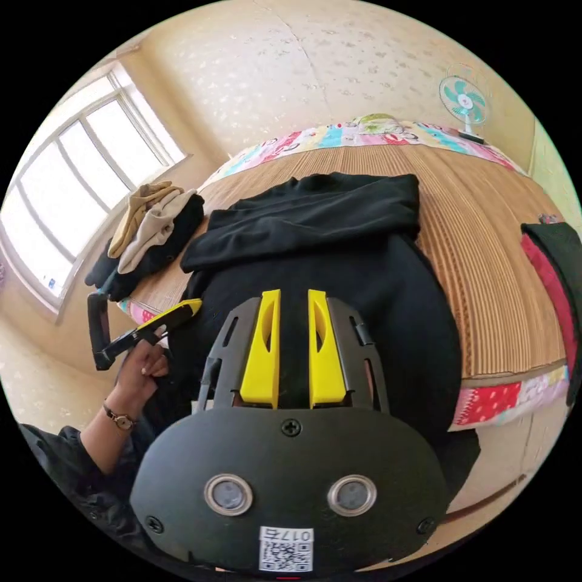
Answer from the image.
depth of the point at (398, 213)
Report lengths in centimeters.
It's roughly 22.4 cm from the lens.

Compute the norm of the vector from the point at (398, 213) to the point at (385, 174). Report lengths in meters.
Just about 0.334 m.

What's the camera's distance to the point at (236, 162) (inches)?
I'd estimate 48.2 in.

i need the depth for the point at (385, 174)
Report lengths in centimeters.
It's about 40.4 cm away.

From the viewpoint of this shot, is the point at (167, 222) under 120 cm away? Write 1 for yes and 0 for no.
1

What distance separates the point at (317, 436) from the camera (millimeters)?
Somewhere near 42 mm.

